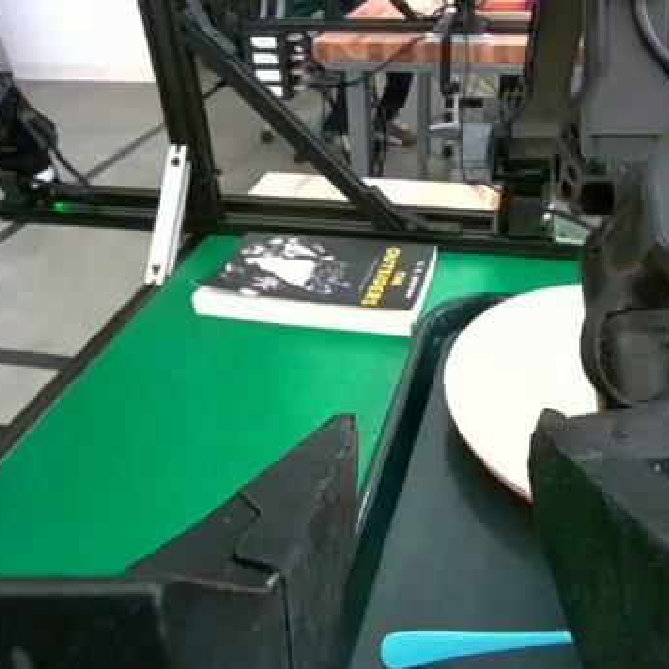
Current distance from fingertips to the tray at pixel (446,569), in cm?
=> About 27.5cm.
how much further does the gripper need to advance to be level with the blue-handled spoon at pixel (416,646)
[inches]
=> The blue-handled spoon at pixel (416,646): 5.9in.
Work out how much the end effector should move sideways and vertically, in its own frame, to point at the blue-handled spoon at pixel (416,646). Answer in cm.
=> It's 0.1cm left and 20.6cm down in the gripper's frame.
